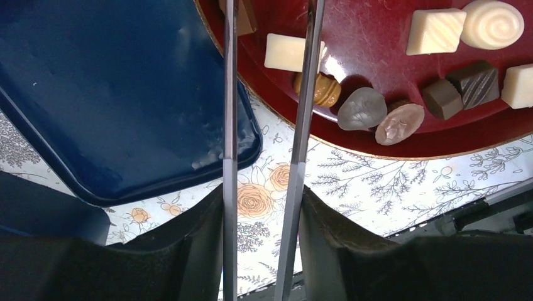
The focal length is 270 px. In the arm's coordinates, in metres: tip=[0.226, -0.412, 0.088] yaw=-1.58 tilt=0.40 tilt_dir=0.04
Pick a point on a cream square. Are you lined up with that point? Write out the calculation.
Cream square: at (437, 24)
Going straight down, the gripper lands at: (267, 131)
Gap right in the image ≈ 0.103 m
Gap up in the image ≈ 0.081 m
Image right, in the arm's axes = (cos(yaw), sin(yaw)) = (cos(-1.58), sin(-1.58)) = (-0.009, -1.000)
Image up, in the arm's axes = (-sin(yaw), cos(yaw)) = (1.000, -0.009)
Move = gap right * image right + gap up * image up = 0.103 * (-0.009, -1.000) + 0.081 * (1.000, -0.009) = (0.080, -0.104) m
New position = tip + move = (0.226, -0.412) + (0.080, -0.104) = (0.306, -0.516) m
Distance to move = sqrt(0.080^2 + (-0.104)^2) = 0.131 m
Lined up (within 0.02 m)? 0.131 >= 0.02, so no
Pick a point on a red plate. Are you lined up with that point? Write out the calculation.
Red plate: at (367, 24)
Going straight down, the gripper lands at: (267, 131)
Gap right in the image ≈ 0.065 m
Gap up in the image ≈ 0.081 m
Image right, in the arm's axes = (cos(yaw), sin(yaw)) = (cos(-1.58), sin(-1.58)) = (-0.009, -1.000)
Image up, in the arm's axes = (-sin(yaw), cos(yaw)) = (1.000, -0.009)
Move = gap right * image right + gap up * image up = 0.065 * (-0.009, -1.000) + 0.081 * (1.000, -0.009) = (0.080, -0.066) m
New position = tip + move = (0.226, -0.412) + (0.080, -0.066) = (0.306, -0.478) m
Distance to move = sqrt(0.080^2 + (-0.066)^2) = 0.104 m
Lined up (within 0.02 m)? 0.104 >= 0.02, so no
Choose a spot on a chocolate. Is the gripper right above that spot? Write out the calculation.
Chocolate: at (474, 79)
Going straight down, the gripper lands at: (267, 131)
Gap right in the image ≈ 0.138 m
Gap up in the image ≈ 0.048 m
Image right, in the arm's axes = (cos(yaw), sin(yaw)) = (cos(-1.58), sin(-1.58)) = (-0.009, -1.000)
Image up, in the arm's axes = (-sin(yaw), cos(yaw)) = (1.000, -0.009)
Move = gap right * image right + gap up * image up = 0.138 * (-0.009, -1.000) + 0.048 * (1.000, -0.009) = (0.047, -0.138) m
New position = tip + move = (0.226, -0.412) + (0.047, -0.138) = (0.273, -0.550) m
Distance to move = sqrt(0.047^2 + (-0.138)^2) = 0.146 m
Lined up (within 0.02 m)? 0.146 >= 0.02, so no
